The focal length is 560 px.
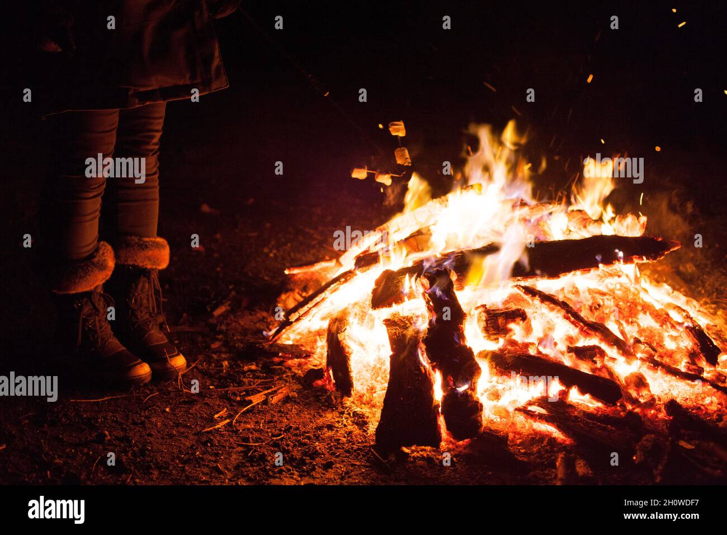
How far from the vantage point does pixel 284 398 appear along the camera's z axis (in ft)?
10.1

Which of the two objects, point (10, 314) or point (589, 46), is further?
point (589, 46)

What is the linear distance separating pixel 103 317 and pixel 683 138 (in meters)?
4.89

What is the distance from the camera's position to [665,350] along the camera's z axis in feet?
10.4

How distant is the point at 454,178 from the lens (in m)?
4.38

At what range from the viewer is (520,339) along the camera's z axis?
3107 mm

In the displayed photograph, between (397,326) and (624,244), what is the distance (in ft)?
4.72

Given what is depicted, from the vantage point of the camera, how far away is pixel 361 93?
7273 millimetres

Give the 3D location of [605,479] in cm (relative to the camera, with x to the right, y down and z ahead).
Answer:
(102, 89, 237)

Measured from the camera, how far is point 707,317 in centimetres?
366

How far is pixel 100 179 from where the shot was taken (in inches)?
112

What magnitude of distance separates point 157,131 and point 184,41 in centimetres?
56

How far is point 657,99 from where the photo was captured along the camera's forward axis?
512 cm

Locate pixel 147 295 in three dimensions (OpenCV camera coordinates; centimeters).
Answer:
(-124, 16, 325)

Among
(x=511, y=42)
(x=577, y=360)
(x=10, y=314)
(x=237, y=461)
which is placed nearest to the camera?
(x=237, y=461)

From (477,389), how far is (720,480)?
1049mm

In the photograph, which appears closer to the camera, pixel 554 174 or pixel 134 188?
pixel 134 188

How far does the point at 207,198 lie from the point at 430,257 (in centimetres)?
357

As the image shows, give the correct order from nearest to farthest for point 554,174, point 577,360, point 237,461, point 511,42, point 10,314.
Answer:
1. point 237,461
2. point 577,360
3. point 10,314
4. point 554,174
5. point 511,42

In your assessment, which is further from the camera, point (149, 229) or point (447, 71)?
point (447, 71)

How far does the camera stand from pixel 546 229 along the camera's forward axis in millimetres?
3734

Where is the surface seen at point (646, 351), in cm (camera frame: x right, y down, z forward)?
(153, 46, 305)
